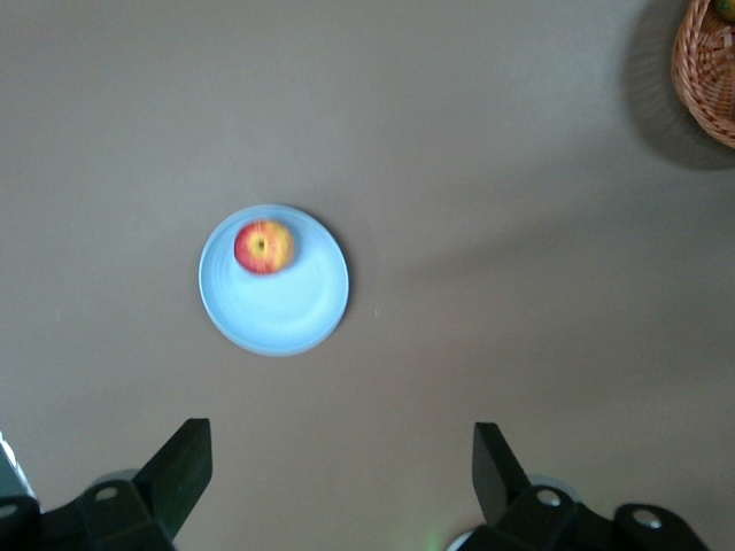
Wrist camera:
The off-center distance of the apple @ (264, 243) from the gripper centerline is 0.120 m left.
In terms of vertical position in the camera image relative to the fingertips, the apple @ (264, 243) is further up.
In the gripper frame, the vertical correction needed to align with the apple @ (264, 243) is 0.073 m up.
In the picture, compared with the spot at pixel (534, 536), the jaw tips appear higher.
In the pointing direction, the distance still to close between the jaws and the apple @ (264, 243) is 0.385 m.
